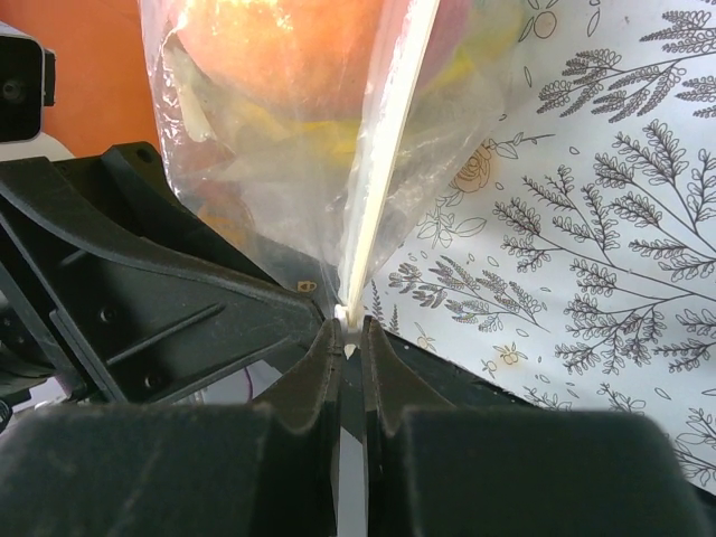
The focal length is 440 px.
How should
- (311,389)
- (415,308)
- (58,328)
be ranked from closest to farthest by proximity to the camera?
(311,389) < (58,328) < (415,308)

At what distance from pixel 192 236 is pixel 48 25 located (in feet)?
0.91

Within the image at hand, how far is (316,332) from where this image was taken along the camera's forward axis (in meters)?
0.15

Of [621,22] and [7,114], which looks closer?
[621,22]

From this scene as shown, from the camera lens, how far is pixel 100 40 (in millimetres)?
344

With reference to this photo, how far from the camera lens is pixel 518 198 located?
0.19m

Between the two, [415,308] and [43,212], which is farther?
[415,308]

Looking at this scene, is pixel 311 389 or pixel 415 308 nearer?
pixel 311 389

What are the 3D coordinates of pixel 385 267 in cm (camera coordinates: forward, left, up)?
(28.6, -1.8, 0.4)

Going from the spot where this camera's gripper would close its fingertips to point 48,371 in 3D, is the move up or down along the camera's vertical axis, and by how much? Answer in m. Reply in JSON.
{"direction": "down", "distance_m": 0.026}

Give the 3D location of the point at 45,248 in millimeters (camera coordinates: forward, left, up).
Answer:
(147, 106, 8)

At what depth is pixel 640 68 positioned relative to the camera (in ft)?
0.47

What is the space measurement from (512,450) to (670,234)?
0.506 ft

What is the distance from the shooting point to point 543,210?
186mm

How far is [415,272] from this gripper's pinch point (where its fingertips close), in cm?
12.1

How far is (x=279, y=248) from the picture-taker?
0.535 feet

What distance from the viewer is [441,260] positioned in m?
0.24

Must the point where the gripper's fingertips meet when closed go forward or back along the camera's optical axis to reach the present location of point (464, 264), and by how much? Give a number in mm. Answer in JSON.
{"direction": "forward", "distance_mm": 81}

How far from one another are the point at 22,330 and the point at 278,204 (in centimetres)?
12.5

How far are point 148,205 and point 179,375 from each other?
0.229 feet

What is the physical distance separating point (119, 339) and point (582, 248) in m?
0.18

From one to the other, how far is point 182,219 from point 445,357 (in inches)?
6.50

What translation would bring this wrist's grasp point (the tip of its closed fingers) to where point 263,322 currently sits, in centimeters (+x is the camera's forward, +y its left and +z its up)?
(0.7, 3.2, 0.2)

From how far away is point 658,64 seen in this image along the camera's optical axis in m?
0.14

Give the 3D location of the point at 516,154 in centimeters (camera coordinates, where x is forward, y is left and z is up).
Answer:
(18.9, -6.8, 5.1)

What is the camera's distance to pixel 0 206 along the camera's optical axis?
14.1 cm

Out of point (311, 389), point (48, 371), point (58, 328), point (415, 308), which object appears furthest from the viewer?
point (415, 308)
